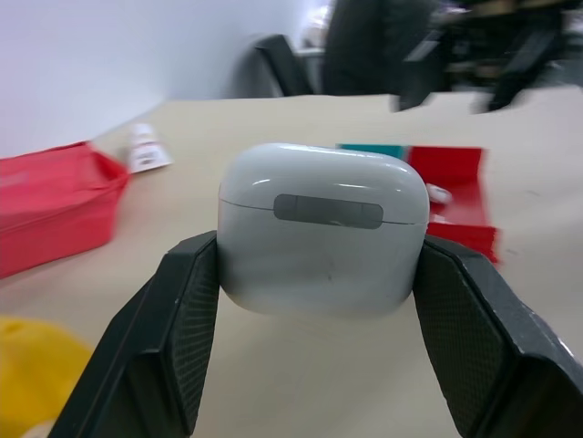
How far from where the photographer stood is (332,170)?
81mm

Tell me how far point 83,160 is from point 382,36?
743mm

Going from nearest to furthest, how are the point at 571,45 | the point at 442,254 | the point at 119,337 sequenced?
the point at 119,337 → the point at 442,254 → the point at 571,45

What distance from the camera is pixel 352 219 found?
8.3 centimetres

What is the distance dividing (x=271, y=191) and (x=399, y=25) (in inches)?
36.42

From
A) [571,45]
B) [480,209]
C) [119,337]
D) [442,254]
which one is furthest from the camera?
[480,209]

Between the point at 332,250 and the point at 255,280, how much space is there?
21 millimetres

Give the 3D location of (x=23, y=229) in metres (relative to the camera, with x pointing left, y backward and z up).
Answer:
(0.254, -0.337, -0.009)

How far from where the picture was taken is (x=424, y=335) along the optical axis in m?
0.088

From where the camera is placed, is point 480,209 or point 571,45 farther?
point 480,209

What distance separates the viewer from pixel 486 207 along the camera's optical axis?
0.330m

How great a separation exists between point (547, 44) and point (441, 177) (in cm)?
20.0

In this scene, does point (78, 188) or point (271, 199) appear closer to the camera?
point (271, 199)

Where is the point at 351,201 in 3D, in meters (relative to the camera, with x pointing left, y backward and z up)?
(-0.014, -0.081, 0.004)

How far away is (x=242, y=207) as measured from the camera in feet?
0.277

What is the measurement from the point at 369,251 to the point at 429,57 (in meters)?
0.204

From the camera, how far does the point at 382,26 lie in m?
0.863

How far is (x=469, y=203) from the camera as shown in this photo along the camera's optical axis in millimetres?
333

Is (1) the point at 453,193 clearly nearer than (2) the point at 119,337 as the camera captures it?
No

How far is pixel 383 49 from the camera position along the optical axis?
34.52 inches

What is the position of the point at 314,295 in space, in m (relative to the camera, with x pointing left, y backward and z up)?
(-0.006, -0.090, -0.019)

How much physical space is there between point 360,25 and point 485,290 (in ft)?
3.205

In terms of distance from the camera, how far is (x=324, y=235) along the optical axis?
0.278 feet
